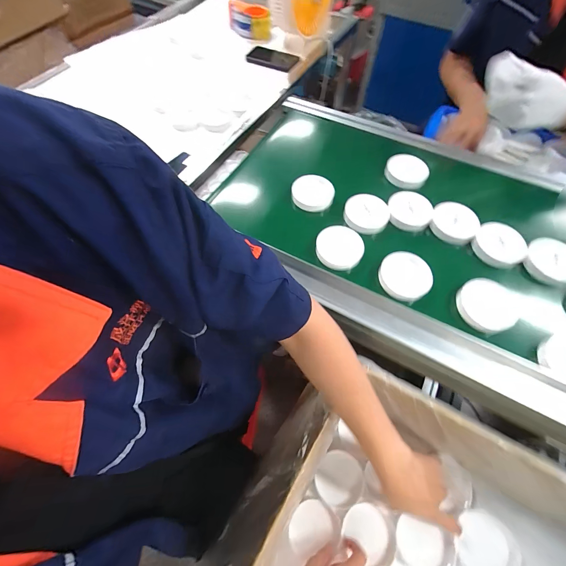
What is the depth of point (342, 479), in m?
0.453
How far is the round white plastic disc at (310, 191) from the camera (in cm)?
53.9
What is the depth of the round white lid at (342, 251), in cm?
47.4
